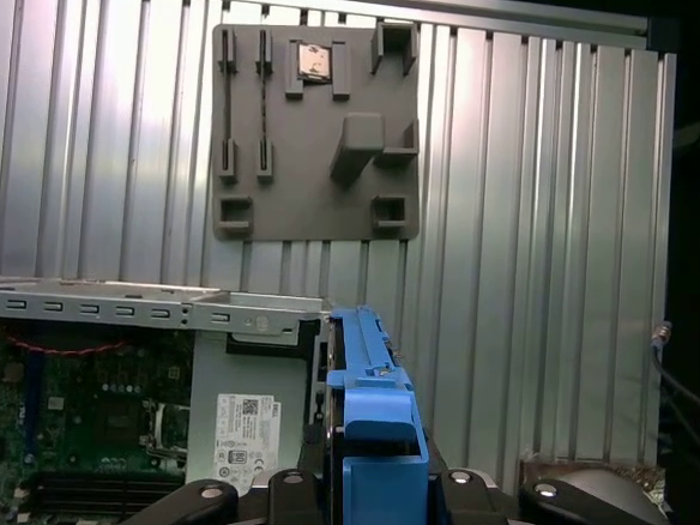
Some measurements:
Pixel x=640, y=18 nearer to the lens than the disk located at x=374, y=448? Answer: no
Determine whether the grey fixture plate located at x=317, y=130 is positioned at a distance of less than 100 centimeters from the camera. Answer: yes
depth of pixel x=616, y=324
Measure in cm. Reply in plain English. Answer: Looking through the camera, pixel x=616, y=324 is about 51.6 centimeters away.
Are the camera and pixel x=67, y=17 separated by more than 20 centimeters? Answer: yes
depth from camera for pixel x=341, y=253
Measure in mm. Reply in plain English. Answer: Pixel x=341, y=253 appears at a camera distance of 485 millimeters.
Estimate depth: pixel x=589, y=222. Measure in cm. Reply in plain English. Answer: Pixel x=589, y=222 is at a depth of 51.6 centimeters.
